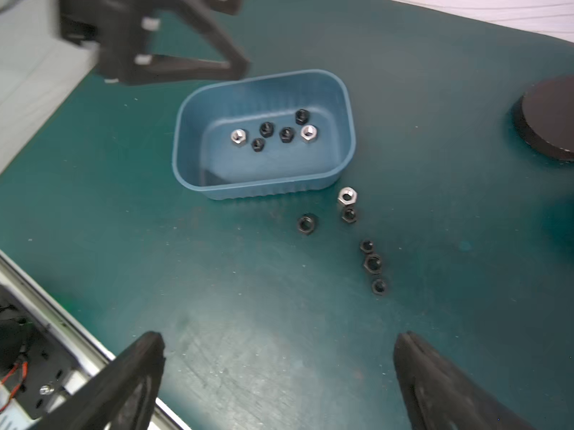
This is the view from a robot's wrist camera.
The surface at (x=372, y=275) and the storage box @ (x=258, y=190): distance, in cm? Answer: about 18.5 centimeters
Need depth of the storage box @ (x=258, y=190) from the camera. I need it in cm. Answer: about 34.2 centimeters
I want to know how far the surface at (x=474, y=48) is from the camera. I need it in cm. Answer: about 43.6 centimeters
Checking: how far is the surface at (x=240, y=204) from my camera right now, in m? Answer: about 0.370 meters
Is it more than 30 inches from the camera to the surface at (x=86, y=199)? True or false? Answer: false
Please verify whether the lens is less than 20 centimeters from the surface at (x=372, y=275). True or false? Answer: false
